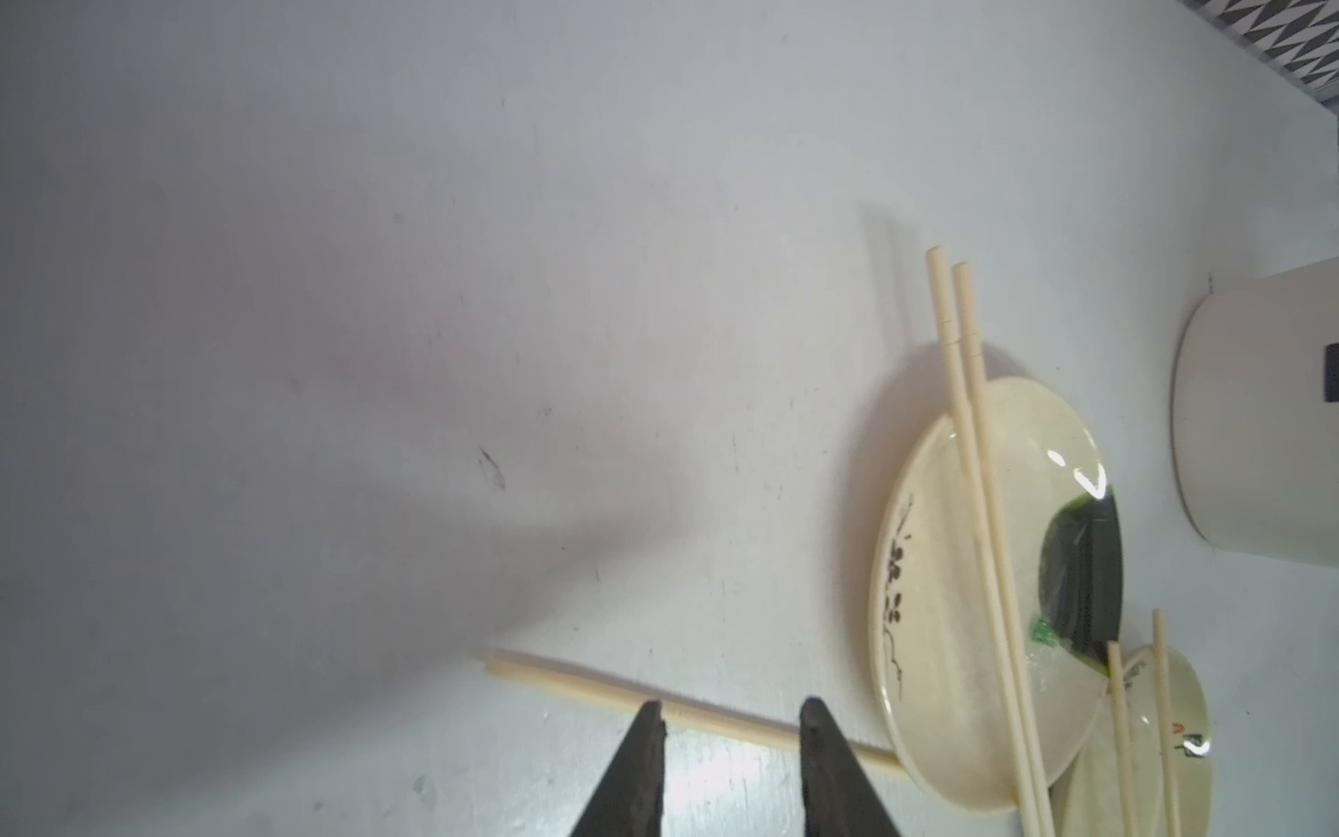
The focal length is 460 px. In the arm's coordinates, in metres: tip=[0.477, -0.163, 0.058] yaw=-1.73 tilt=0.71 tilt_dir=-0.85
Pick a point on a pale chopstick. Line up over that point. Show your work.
Pale chopstick: pixel (560, 678)
Where the gripper would land: (643, 652)
Offset right in the image ≈ -0.023 m
Offset up in the image ≈ -0.004 m
Image right, in the arm's axes = (cos(yaw), sin(yaw)) = (cos(-1.73), sin(-1.73)) = (-0.159, -0.987)
Image up, in the arm's axes = (-sin(yaw), cos(yaw)) = (0.987, -0.159)
Move = offset right · image right + offset up · image up = -0.023 · (-0.159, -0.987) + (-0.004) · (0.987, -0.159) = (0.000, 0.023) m
New position = tip + move = (0.477, -0.163) + (0.000, 0.023) = (0.477, -0.140) m
Length of the move = √(0.000² + 0.023²) = 0.023 m
Lined up before moving (within 0.02 m)? 0.023 ≥ 0.02, so no
